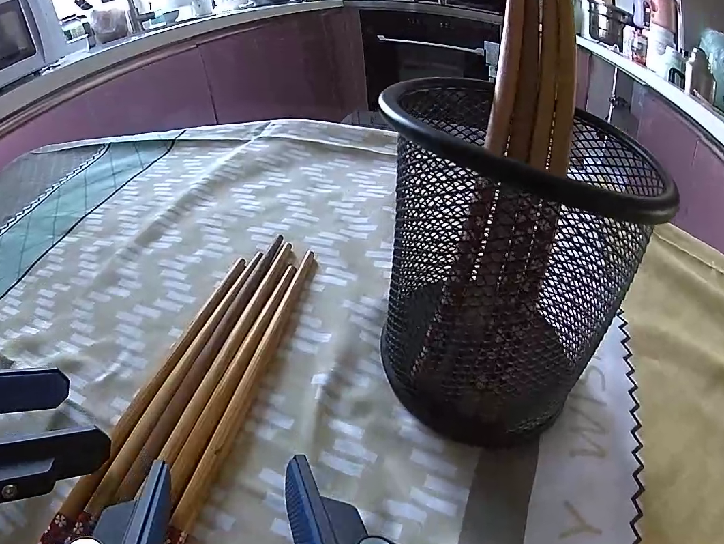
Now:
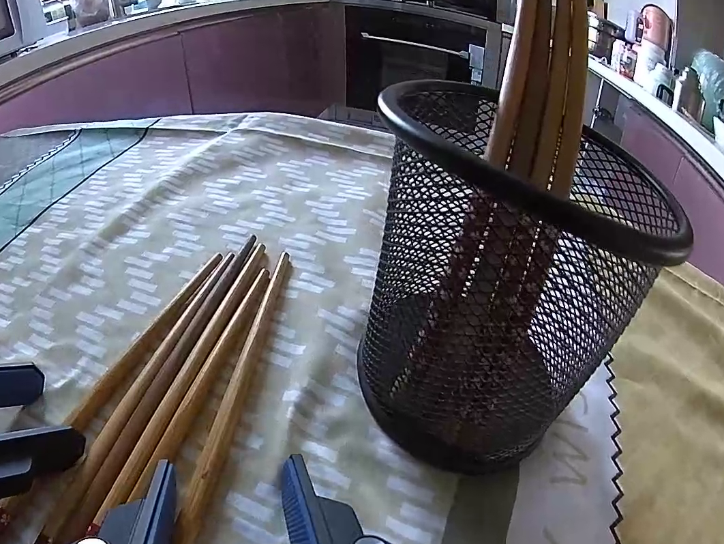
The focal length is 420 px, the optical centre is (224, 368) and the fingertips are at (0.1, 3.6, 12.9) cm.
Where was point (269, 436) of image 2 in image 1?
[299, 416]
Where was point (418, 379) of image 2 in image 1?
[437, 356]
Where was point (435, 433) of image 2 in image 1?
[456, 406]
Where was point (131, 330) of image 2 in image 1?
[167, 326]
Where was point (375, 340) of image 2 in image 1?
[395, 323]
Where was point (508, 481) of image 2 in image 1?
[528, 454]
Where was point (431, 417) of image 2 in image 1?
[451, 391]
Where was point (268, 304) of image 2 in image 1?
[294, 297]
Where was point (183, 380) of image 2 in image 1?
[217, 369]
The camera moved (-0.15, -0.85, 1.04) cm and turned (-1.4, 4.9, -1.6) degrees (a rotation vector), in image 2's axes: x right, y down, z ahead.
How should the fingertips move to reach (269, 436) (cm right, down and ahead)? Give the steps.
Same point in image 1: (299, 416)
Lens distortion: small
Corrected for the turn = (299, 416) rotated by (1.4, -4.9, 1.6) degrees = (261, 407)
Disparity in y = 407 - 436 = -29 px
Pixels from centre = 407 - 368 = 39 px
Depth = (focal length * move down - pixels from centre * move ahead) / disparity = (420 * (-0.85) - 39 * 1.04) / (-29) = (-357 - 40.56) / (-29) = -397.56 / (-29) = 13.7 cm
Right of the camera = (x - centre x) * depth / focal length = (269 - 224) * 13.7 / 420 = 1.5 cm
Down from the camera = (y - centre y) * depth / focal length = (436 - 368) * 13.7 / 420 = 2.2 cm
Offset = (right, down, depth) - fingertips = (1.5, 2.2, 13.7) - (0.1, 3.6, 12.9) = (1.4, -1.4, 0.8) cm
Is that point where the fingertips would close? maybe
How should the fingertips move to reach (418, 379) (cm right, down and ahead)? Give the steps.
Same point in image 1: (437, 356)
Lens distortion: too large to triangulate
Estimated depth ~ 11.1 cm
Right of the camera ~ 5.5 cm
Down from the camera ~ 0.3 cm
Offset = (right, down, depth) - fingertips = (5.5, 0.3, 11.1) - (0.1, 3.6, 12.9) = (5.4, -3.3, -1.8) cm
Is that point where the fingertips would close? no
